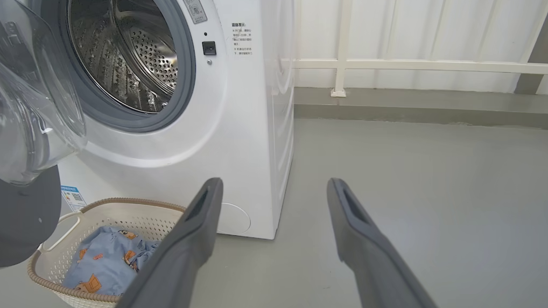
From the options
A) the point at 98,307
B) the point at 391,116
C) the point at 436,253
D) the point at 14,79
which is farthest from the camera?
the point at 391,116

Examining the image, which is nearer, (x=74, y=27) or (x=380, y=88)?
(x=74, y=27)

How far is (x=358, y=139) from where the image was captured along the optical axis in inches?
42.18

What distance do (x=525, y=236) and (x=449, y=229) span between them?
0.558ft

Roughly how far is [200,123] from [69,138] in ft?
0.70

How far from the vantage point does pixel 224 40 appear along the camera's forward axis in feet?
1.35

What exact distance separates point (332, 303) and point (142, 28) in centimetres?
76.8

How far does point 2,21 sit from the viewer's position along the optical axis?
304 millimetres

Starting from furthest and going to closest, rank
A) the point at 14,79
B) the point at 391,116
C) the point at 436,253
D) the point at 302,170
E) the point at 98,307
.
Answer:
the point at 391,116 → the point at 302,170 → the point at 436,253 → the point at 98,307 → the point at 14,79

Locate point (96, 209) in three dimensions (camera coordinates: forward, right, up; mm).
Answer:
(604, -406, -128)

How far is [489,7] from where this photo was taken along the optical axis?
989mm

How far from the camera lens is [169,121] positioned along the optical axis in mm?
530

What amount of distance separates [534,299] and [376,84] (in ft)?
3.28

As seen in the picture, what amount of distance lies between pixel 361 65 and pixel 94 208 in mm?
1101

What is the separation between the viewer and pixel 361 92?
129.7 cm

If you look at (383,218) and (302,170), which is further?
(302,170)

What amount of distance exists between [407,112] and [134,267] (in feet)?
3.76

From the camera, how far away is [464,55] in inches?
43.47

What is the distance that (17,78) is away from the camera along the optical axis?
29.6cm

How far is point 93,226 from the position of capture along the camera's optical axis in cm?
60.4

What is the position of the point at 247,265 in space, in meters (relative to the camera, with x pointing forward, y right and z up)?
(0.612, -0.059, -0.248)

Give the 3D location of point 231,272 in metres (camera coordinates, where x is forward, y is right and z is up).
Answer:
(0.599, -0.093, -0.259)
